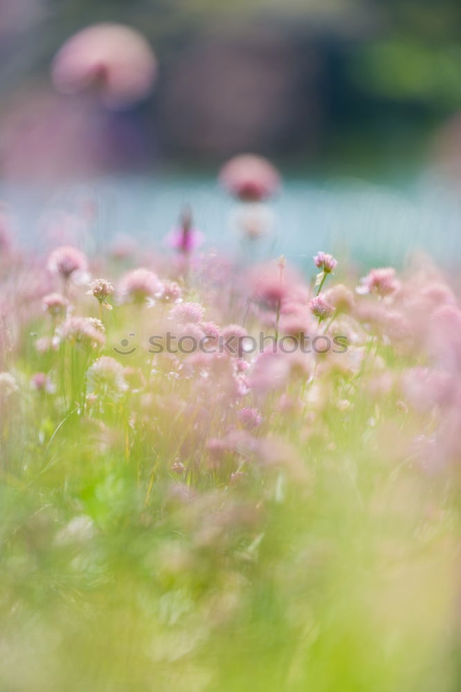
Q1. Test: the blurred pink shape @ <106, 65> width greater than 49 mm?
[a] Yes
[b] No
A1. b

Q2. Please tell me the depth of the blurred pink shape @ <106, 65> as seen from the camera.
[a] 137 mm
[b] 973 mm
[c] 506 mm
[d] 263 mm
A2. d

